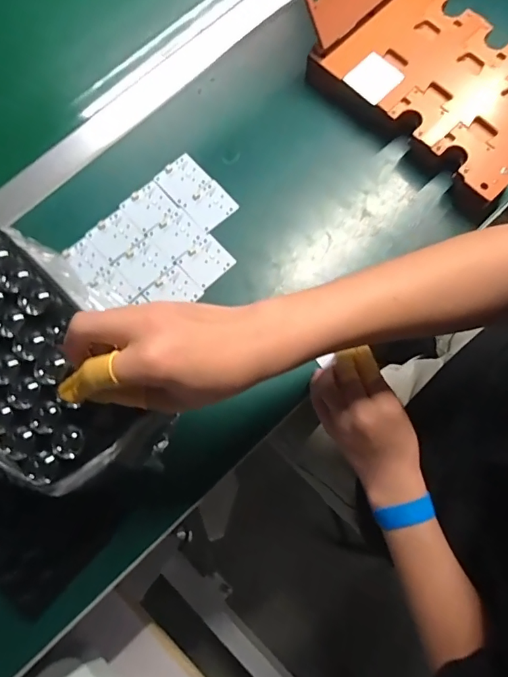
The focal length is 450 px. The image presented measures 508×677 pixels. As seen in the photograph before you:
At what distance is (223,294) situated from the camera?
46.3cm

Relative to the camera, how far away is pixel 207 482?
426 millimetres

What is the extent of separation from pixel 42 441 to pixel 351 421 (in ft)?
0.808

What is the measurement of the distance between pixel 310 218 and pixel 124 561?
384mm

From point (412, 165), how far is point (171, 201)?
26.4 cm

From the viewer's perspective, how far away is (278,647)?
3.067 feet

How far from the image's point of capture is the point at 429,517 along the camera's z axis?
39.8cm

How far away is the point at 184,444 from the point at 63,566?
0.503 ft

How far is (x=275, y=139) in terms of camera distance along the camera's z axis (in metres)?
0.506

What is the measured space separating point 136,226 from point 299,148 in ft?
0.657

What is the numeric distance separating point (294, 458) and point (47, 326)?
1.126 ft

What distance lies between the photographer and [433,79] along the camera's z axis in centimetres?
47.3

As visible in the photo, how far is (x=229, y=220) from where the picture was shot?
47.9 centimetres

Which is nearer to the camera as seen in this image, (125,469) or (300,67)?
(125,469)

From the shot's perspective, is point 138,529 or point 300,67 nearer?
point 138,529

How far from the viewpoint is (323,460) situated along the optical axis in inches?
21.46

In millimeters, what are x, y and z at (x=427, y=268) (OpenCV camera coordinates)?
(124, -50, 323)

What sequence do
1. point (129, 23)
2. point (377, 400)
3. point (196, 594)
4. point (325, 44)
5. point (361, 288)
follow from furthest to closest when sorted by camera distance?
point (196, 594), point (129, 23), point (325, 44), point (377, 400), point (361, 288)

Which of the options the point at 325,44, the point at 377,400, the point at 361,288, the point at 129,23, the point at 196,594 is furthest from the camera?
the point at 196,594

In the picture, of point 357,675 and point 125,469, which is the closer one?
point 125,469

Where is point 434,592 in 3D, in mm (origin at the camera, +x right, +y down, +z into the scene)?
(152, 213, 379)

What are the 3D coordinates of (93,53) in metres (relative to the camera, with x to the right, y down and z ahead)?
(-0.236, -0.420, 0.664)

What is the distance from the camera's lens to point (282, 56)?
20.22 inches
